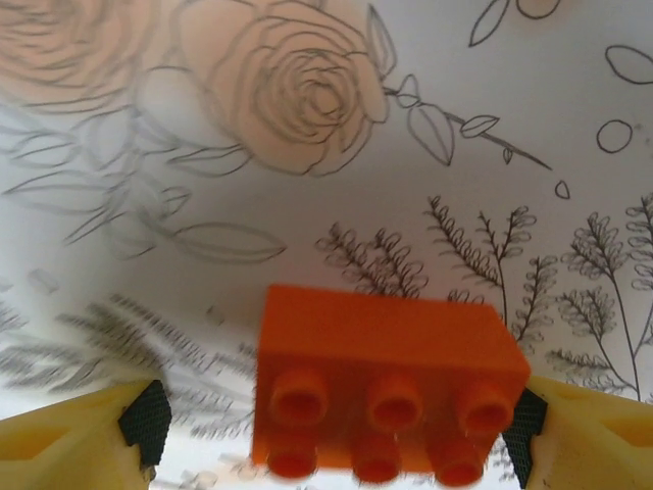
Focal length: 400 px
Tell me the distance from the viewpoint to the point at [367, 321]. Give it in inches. 3.0
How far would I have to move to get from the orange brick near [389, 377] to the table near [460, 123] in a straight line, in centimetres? 4.4
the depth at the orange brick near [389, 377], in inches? 2.6
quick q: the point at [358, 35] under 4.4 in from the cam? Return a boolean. true
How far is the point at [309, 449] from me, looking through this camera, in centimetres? 7.3
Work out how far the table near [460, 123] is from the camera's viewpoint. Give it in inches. 2.6
